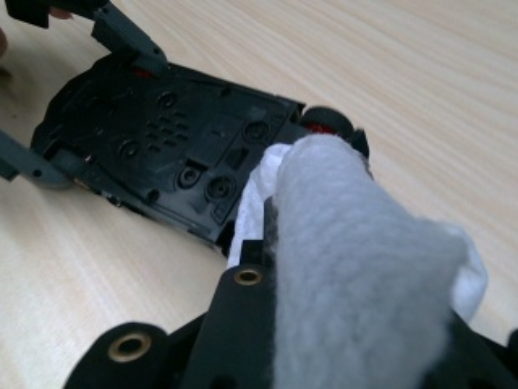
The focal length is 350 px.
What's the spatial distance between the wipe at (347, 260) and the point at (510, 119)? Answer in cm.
Approximately 17.7 cm.
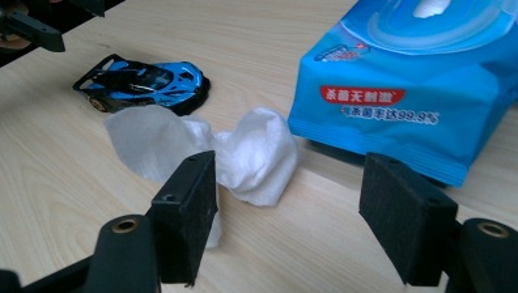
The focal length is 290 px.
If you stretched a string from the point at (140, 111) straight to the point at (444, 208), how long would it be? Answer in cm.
Approximately 13.4 cm.
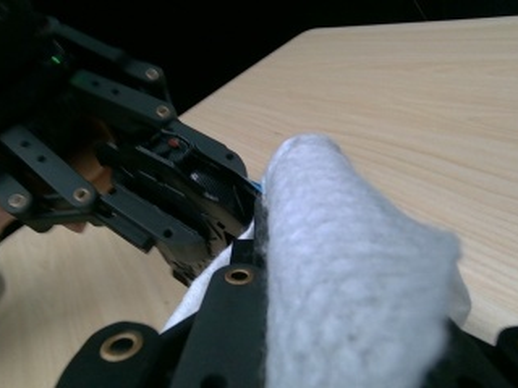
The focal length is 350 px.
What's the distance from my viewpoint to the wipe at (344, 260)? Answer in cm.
Approximately 7.0 cm.
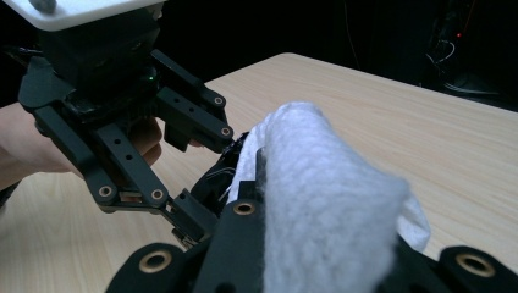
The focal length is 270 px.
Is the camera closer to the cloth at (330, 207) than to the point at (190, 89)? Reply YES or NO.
YES.
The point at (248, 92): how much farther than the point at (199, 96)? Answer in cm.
Approximately 33.2 cm.
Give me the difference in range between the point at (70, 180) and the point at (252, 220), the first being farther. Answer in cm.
Approximately 27.8 cm.
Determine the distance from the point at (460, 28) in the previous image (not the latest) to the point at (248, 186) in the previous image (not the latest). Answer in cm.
Approximately 39.5 cm.
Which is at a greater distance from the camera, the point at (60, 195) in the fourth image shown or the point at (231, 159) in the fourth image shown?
The point at (60, 195) in the fourth image shown.
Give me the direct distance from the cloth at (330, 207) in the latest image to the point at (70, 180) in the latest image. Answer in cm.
Approximately 38.9 cm.
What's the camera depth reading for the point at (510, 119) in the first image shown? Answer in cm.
Approximately 18.5 cm.
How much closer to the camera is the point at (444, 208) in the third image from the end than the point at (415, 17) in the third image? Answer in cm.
124.9 cm.
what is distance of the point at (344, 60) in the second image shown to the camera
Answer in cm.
Approximately 17.7 cm.
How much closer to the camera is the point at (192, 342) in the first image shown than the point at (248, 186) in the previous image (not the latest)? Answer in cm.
7.2 cm.
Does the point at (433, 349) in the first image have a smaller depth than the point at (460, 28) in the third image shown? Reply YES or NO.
YES.
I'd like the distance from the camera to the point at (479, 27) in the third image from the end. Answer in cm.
Approximately 16.5 cm.
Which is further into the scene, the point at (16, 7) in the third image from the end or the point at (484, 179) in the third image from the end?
The point at (16, 7) in the third image from the end.
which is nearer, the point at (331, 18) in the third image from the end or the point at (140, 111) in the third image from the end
The point at (140, 111) in the third image from the end.
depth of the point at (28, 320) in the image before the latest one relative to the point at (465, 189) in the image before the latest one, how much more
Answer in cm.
Approximately 7.9 cm.
